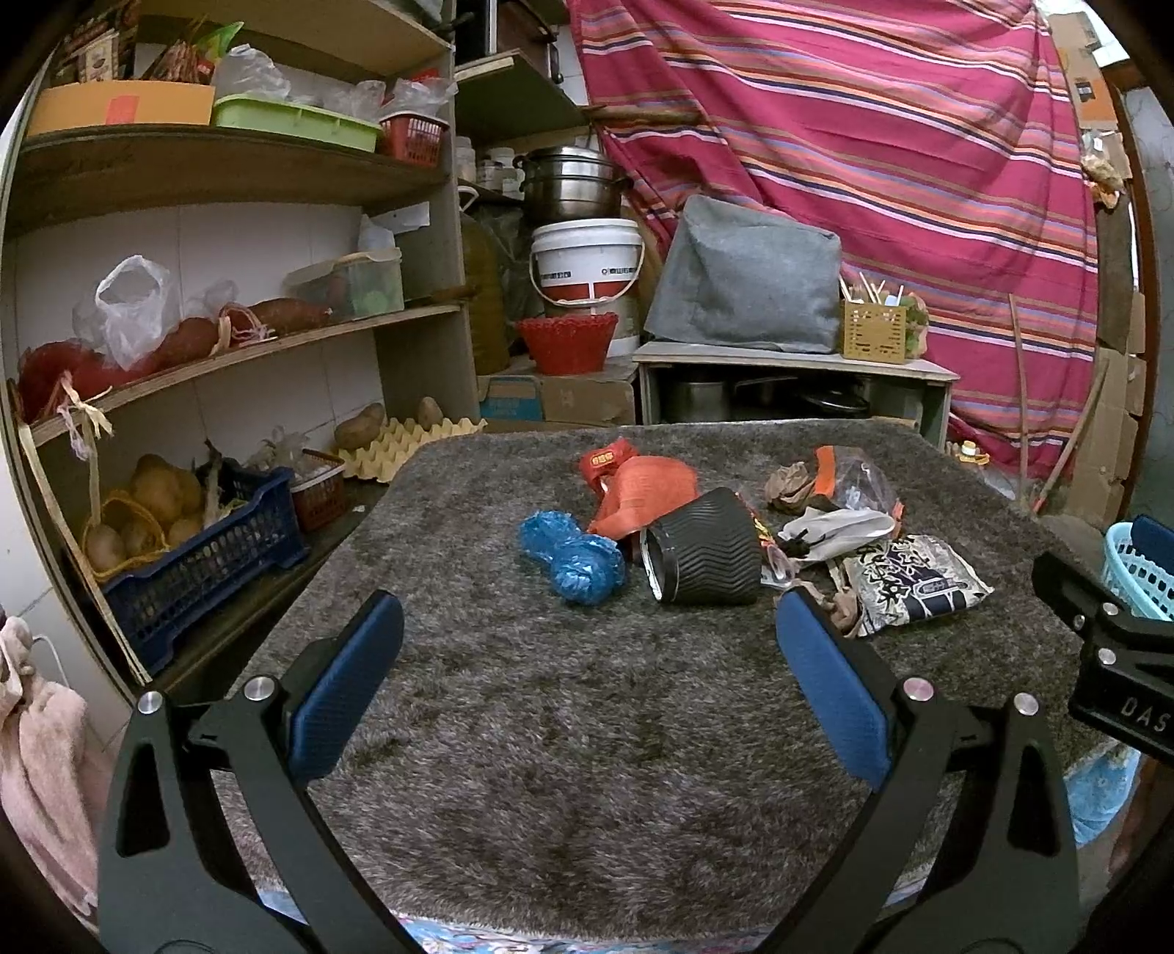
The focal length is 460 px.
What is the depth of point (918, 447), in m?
0.49
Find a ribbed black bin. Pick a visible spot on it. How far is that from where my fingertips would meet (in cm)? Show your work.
Where the fingertips would meet: at (586, 586), depth ≈ 13.1 cm
Ribbed black bin: at (703, 555), depth ≈ 28.3 cm
Ahead = object depth − fingertip depth = 28.3 − 13.1 = 15.2 cm
Right of the fingertips ≈ 7.5 cm
Down from the fingertips ≈ 2.1 cm
Total distance = √(ahead² + right² + down²) = √(15.2² + 7.5² + 2.1²) = 17.1 cm
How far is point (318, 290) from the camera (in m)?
0.66
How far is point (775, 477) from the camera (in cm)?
39.6
